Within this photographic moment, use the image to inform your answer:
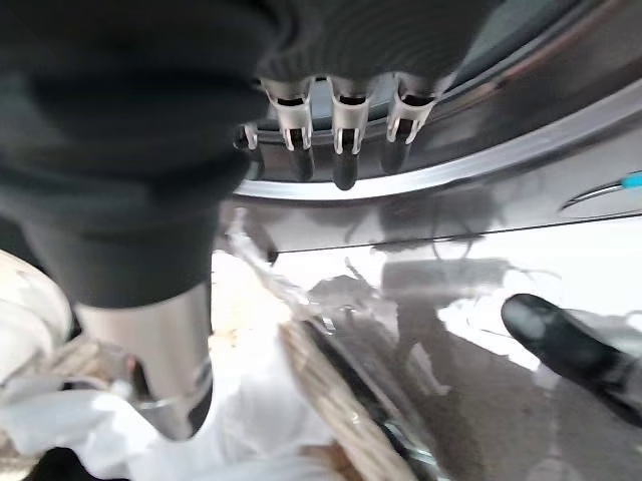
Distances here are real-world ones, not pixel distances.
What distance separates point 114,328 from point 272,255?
59.6 cm

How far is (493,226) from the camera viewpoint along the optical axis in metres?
0.502

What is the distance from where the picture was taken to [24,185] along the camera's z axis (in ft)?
0.168

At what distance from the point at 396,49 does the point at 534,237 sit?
1.835 feet

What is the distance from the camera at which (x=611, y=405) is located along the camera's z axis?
0.406 meters

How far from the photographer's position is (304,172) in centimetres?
19.9

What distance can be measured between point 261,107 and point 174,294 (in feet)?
0.149

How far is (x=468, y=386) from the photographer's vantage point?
19.01 inches

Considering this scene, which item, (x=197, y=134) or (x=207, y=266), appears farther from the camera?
(x=207, y=266)

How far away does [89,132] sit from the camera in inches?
1.84

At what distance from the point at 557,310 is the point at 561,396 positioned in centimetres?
11.8

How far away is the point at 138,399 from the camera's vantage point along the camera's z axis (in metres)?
0.084

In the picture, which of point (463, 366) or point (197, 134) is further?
point (463, 366)

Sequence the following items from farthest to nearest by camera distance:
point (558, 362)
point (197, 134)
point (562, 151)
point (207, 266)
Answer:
1. point (558, 362)
2. point (562, 151)
3. point (207, 266)
4. point (197, 134)

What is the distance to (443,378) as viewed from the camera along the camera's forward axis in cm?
49.9

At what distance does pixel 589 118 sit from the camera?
232 millimetres

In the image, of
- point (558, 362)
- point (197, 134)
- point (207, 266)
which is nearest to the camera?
point (197, 134)

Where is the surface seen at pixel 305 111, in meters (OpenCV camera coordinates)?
(0.000, -0.068, 0.149)

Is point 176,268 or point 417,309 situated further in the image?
point 417,309

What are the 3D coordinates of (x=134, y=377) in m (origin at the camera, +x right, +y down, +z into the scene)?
(-0.043, 0.031, 0.081)

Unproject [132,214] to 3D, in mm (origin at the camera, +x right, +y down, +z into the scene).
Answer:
(-31, -7, 58)

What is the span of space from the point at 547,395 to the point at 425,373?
159mm
